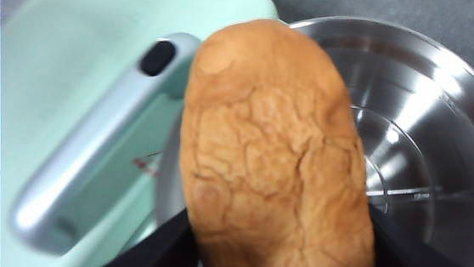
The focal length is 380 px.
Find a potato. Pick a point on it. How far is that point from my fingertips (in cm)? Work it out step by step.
Where the fingertips would meet: at (281, 214), depth ≈ 12.3 cm
Potato: at (276, 184), depth ≈ 8.8 cm
Forward = object depth - fingertip depth = 8.8 - 12.3 = -3.5 cm
Right of the fingertips ≈ -0.1 cm
Down from the fingertips ≈ -1.5 cm
Straight-line distance = sqrt(forward^2 + right^2 + down^2) = sqrt((-3.5)^2 + (-0.1)^2 + (-1.5)^2) = 3.8 cm
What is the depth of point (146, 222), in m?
0.249
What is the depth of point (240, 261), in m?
0.088
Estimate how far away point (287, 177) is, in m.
0.089
